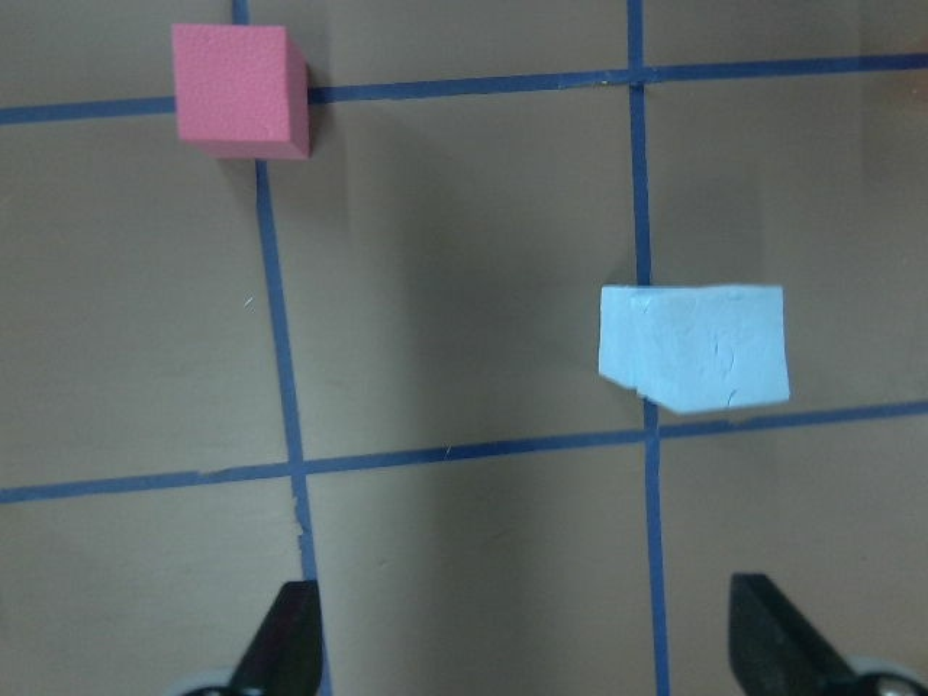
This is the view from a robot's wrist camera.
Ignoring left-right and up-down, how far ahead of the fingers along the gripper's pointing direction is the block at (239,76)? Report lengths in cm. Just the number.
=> 21.7
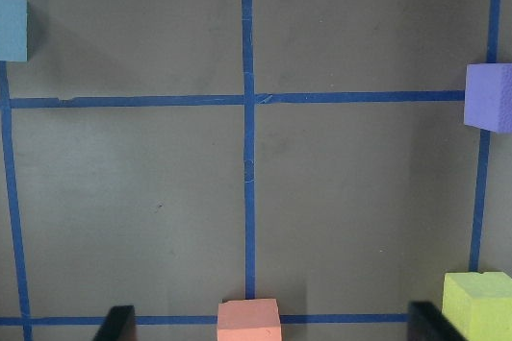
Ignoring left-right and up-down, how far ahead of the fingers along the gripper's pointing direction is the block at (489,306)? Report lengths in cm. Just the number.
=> 24.9
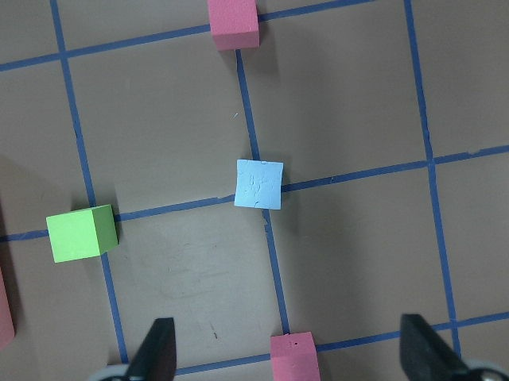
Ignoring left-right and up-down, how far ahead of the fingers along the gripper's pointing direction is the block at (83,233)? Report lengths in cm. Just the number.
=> 30.7
